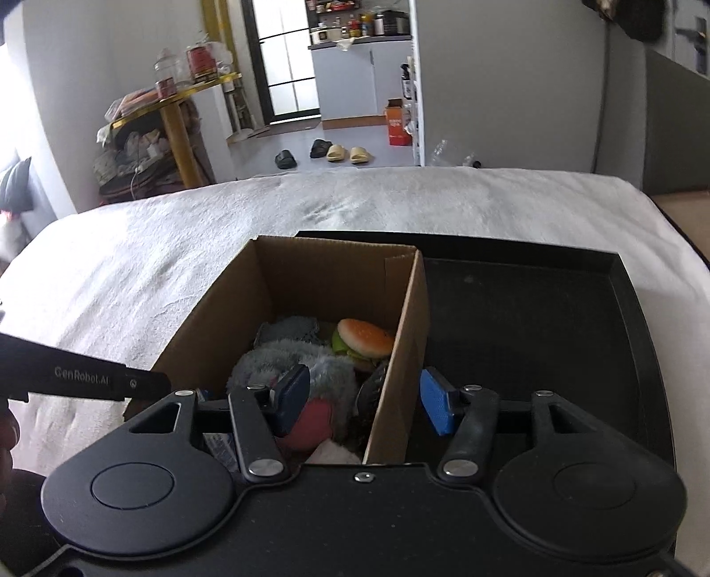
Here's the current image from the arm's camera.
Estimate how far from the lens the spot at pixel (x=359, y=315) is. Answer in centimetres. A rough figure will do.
It's about 30 centimetres away.
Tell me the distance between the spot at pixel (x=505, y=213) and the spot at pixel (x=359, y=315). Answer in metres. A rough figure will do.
About 0.31 metres.
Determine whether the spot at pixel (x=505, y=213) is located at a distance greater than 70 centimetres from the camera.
no
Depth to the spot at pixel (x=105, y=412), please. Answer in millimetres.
Around 262 millimetres.
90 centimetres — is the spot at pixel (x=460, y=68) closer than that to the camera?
no
